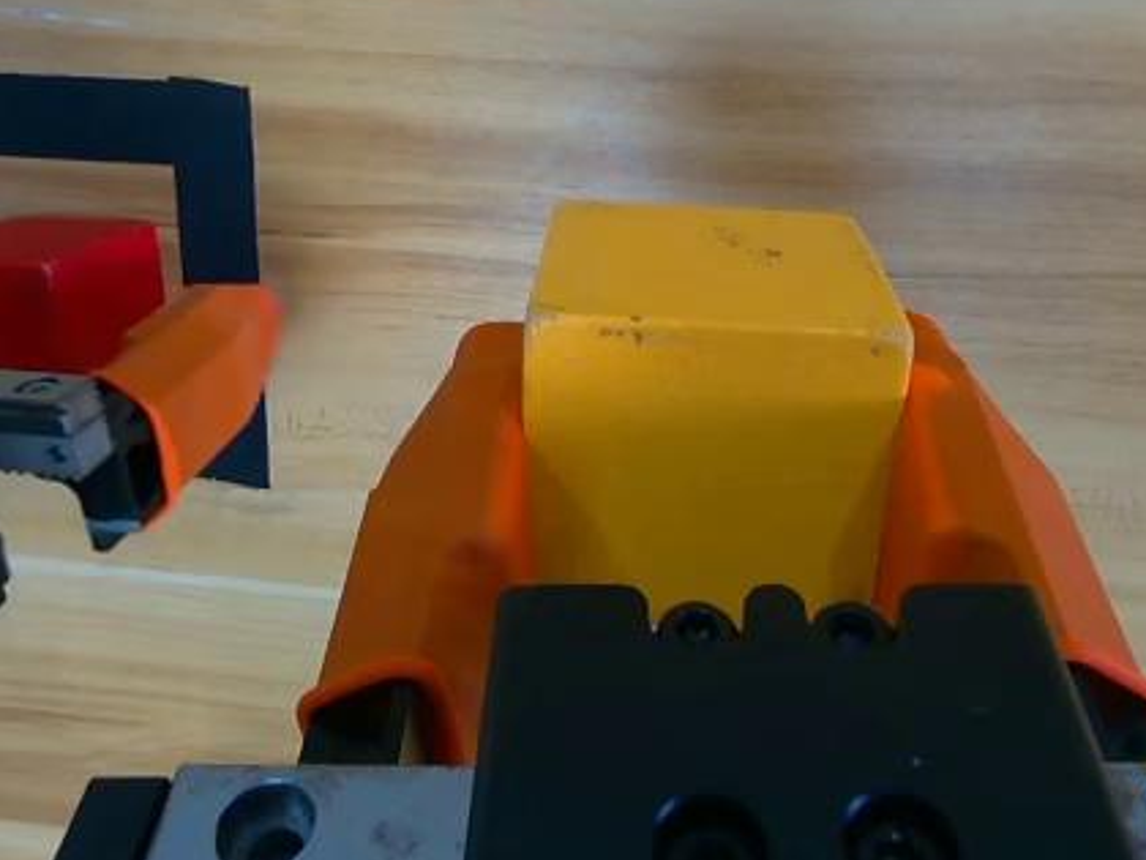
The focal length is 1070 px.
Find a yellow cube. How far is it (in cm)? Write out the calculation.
Position in the image: (716, 350)
Opposite edges: (526, 403), (896, 422)
Apparent size = sqrt((896 - 526)^2 + (422 - 403)^2) = 370 px
Actual size: about 4.1 cm
Distance from the camera = focal length * actual size / apparent size = 1070 * 4.1 / 370 = 11.9 cm
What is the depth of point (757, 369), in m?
0.116
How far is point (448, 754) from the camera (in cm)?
9.1
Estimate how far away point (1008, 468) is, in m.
0.109
